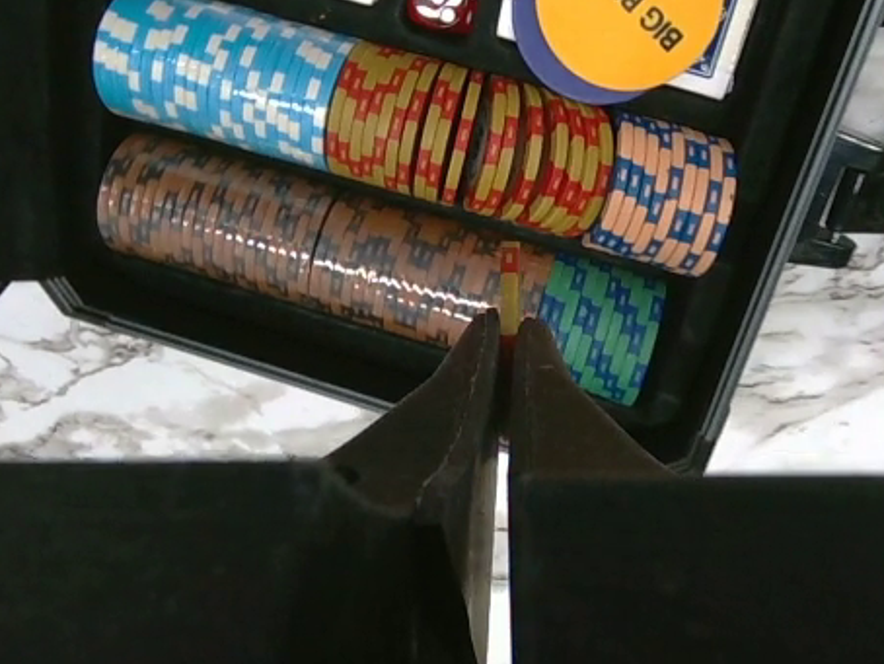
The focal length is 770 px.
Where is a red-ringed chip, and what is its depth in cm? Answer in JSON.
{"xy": [532, 143], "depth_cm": 20.3}
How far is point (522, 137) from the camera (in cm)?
20.7
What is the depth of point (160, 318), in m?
0.239
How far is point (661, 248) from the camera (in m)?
0.205
